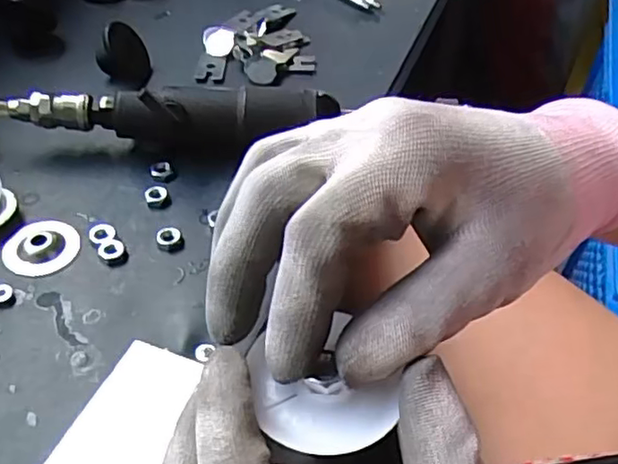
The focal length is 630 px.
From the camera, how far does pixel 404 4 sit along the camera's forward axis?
58.0 cm

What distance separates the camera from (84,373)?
29.3cm

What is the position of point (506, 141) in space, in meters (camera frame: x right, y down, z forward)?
(0.060, -0.027, 0.190)

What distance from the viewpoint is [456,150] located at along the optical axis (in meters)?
0.181

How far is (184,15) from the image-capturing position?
545 mm

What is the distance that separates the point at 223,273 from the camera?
0.190 metres

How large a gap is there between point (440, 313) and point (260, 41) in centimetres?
36.4

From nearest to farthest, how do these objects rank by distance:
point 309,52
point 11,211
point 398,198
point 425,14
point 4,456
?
point 398,198 < point 4,456 < point 11,211 < point 309,52 < point 425,14

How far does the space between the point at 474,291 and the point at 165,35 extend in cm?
41.3

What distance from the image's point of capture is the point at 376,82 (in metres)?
0.496

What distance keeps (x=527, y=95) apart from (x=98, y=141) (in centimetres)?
82.3

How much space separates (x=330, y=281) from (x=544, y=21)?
89.6 cm

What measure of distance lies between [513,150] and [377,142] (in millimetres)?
43

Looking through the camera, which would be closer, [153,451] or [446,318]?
[446,318]

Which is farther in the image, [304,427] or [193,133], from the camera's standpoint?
[193,133]

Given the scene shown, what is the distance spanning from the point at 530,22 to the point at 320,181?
2.821ft

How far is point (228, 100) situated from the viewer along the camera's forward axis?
39.1 centimetres

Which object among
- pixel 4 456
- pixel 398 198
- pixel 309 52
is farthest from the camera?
pixel 309 52

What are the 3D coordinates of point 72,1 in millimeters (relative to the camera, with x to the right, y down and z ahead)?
(-210, -206, 558)

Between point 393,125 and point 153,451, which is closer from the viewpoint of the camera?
point 393,125

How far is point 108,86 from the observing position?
47.1cm

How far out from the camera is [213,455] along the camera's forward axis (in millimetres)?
168

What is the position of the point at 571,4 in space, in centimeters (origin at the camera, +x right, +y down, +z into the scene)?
(38.9, -33.6, 92.8)
